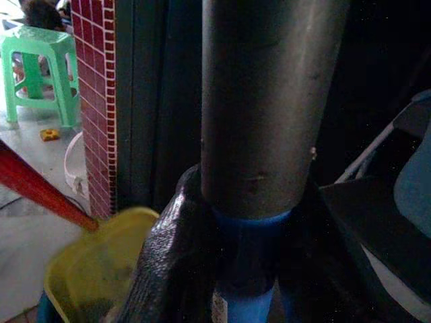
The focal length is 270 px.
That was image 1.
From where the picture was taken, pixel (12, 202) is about 996 mm away.
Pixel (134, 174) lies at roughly 800 mm from the camera.
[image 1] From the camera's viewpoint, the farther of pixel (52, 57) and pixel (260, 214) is pixel (52, 57).
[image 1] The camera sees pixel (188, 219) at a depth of 61 mm.
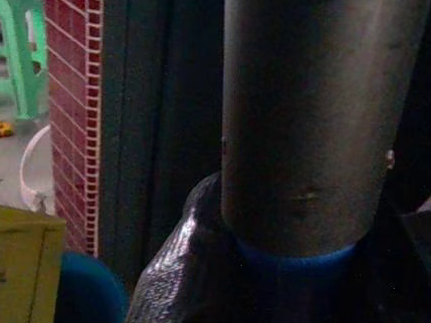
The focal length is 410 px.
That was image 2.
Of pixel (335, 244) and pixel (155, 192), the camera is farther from pixel (155, 192).
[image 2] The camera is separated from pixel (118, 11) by 604 mm.
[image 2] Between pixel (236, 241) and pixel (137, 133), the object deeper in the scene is pixel (137, 133).
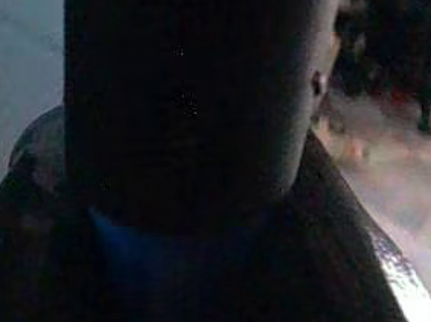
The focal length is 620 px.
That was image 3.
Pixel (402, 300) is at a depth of 64 mm.
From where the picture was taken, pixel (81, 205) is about 66 mm away.
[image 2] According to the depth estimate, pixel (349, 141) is 53 mm from the camera.
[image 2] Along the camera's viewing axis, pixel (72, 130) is 757 mm out.
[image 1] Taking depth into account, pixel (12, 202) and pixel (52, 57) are 690 mm apart.
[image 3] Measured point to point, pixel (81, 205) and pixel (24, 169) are 8 mm apart.
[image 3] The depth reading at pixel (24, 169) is 66 mm.
